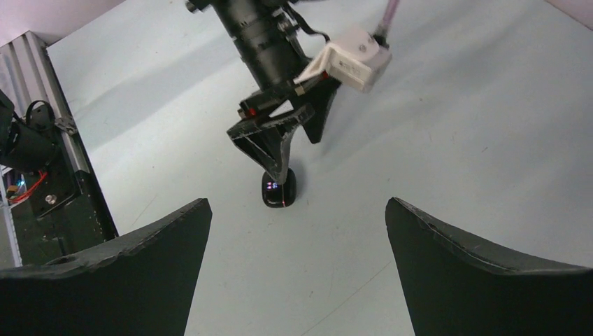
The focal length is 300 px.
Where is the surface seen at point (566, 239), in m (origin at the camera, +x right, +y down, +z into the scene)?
(0.298, 0.077, 0.331)

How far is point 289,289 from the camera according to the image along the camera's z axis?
1.178 feet

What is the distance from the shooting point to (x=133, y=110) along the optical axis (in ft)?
1.62

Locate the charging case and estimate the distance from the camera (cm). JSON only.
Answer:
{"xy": [280, 190], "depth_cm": 38.1}

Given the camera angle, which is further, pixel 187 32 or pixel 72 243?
pixel 187 32

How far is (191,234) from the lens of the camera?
4.78 inches

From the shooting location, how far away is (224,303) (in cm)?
36.5

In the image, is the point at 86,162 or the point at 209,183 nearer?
the point at 209,183

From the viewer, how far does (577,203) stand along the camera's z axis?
0.34 meters

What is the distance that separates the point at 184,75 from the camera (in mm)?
502

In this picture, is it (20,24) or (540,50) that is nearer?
(540,50)

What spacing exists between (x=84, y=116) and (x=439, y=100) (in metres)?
0.57

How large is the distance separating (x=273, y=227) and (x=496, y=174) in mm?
285

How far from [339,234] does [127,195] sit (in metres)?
0.31

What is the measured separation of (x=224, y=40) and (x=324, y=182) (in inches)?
12.26

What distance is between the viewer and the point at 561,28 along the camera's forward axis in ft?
1.38

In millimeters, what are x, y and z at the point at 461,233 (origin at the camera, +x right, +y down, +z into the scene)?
(53, 21, 98)

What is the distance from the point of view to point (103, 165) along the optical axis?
1.525ft
